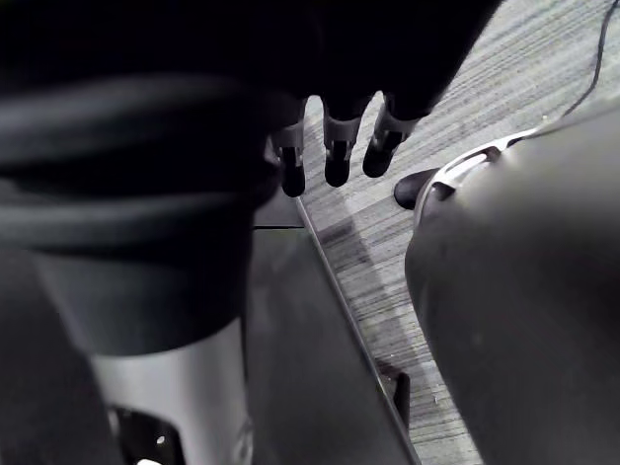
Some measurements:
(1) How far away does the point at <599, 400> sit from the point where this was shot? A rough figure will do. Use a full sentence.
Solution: The camera sees the point at <599, 400> at a depth of 9 cm.
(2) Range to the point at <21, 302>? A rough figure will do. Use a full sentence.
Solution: The point at <21, 302> is at a depth of 11 cm.
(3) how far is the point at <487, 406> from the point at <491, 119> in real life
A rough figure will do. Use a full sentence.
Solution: The point at <491, 119> and the point at <487, 406> are 57 cm apart.
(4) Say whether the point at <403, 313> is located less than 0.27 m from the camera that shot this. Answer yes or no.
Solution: no
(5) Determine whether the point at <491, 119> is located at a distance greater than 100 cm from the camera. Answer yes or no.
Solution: no
